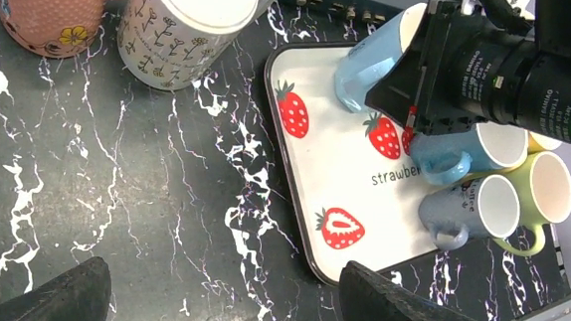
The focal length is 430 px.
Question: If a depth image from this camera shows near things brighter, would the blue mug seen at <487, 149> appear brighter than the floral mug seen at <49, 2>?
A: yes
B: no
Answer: B

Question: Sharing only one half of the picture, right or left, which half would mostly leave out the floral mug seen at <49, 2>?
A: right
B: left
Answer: A

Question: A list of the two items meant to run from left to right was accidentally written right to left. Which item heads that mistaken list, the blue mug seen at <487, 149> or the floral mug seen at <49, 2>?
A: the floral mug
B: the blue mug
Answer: B

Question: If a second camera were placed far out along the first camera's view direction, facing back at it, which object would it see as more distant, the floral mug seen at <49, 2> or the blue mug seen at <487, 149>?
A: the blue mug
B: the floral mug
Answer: B

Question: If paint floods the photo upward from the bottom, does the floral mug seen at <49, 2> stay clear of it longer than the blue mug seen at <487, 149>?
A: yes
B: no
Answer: A

